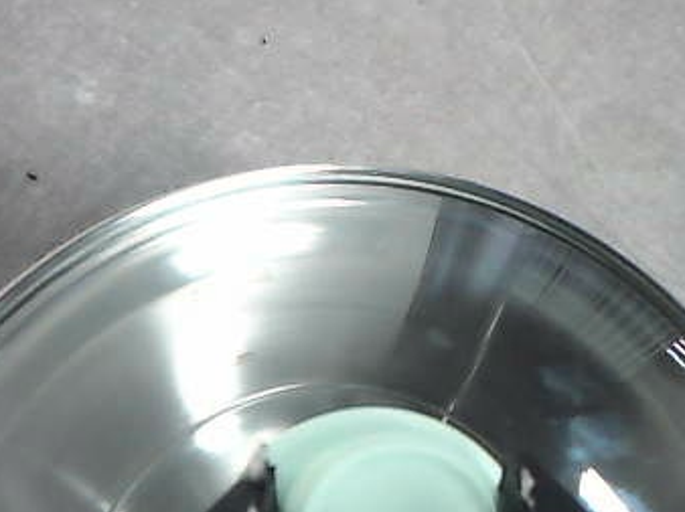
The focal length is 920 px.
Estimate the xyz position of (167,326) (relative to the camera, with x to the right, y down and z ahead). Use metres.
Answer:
(-0.034, 0.014, 0.181)

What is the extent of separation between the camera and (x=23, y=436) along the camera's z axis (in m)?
0.169

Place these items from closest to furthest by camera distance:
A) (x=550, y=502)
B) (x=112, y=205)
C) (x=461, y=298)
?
1. (x=550, y=502)
2. (x=461, y=298)
3. (x=112, y=205)

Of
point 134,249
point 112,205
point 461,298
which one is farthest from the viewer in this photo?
point 112,205

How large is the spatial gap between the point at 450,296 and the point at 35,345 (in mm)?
81

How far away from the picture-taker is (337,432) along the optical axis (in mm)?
116

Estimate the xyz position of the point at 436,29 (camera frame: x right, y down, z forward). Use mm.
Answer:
(39, -94, 381)

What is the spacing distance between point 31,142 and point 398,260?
0.659ft

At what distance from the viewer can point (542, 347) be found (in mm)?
189

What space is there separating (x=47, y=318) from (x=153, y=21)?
9.09 inches

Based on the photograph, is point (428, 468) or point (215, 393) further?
point (215, 393)

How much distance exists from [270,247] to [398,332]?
0.036 m

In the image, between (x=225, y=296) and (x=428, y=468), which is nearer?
(x=428, y=468)

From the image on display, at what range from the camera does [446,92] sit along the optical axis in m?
0.368

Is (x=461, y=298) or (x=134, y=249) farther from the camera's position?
(x=461, y=298)

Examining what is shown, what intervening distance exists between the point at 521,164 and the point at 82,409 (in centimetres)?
22.4

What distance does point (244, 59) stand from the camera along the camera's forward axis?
14.41 inches

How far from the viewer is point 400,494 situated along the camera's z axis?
10.8 centimetres

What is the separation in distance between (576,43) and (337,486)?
316 millimetres

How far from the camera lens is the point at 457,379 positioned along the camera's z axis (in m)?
0.199

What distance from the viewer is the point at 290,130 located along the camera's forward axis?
354mm

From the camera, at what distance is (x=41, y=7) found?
14.49 inches

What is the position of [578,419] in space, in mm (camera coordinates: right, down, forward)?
(48, 34, 186)
